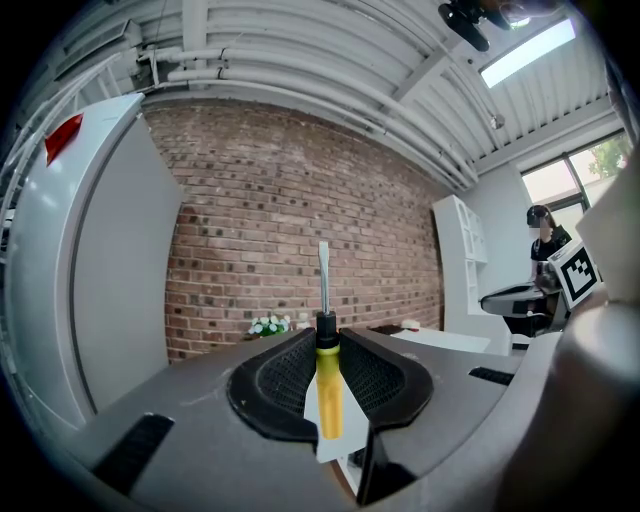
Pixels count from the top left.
- From the camera's point of view, is the screwdriver at [329, 391] more than 5cm away?
(1) Yes
(2) No
- (1) Yes
- What's the distance from my viewpoint to the point at [440, 260]?
(1) 222cm
(2) 549cm
(3) 141cm
(4) 349cm
- (3) 141cm
- closer to camera: the point at [438, 311] or the point at [450, 336]?
(1) the point at [450, 336]
(2) the point at [438, 311]
- (1) the point at [450, 336]
- Estimate depth: the point at [336, 280].
(1) 199cm
(2) 90cm
(3) 133cm
(4) 296cm
- (2) 90cm
- How far does the camera sit from the point at [308, 217]?
(1) 59cm
(2) 39cm
(3) 89cm
(4) 26cm
- (3) 89cm
- How far is the point at [344, 231] from where the picture was taken?
(1) 23cm
(2) 47cm
(3) 97cm
- (3) 97cm
- How far would I have to move to get from the screwdriver at [329, 391] to the point at [450, 336] in a straight line?
(1) 100cm
(2) 181cm
- (1) 100cm
